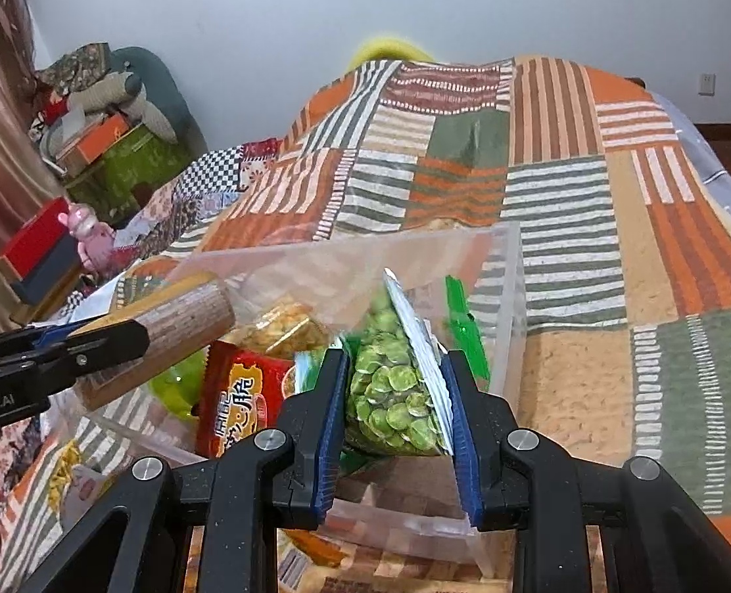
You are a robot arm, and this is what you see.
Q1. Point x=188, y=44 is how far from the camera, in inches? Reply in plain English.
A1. The depth of point x=188, y=44 is 52.1 in.

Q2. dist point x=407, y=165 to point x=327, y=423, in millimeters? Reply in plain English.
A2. The direct distance between point x=407, y=165 and point x=327, y=423 works out to 441 mm.

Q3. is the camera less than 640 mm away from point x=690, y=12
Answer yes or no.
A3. No.

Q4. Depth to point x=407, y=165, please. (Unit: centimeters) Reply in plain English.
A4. The camera sees point x=407, y=165 at a depth of 48.1 cm.

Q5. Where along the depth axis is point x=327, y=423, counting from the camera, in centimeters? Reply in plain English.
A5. The camera sees point x=327, y=423 at a depth of 8.6 cm.

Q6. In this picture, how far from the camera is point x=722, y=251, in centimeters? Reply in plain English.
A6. Point x=722, y=251 sits 21.1 cm from the camera.

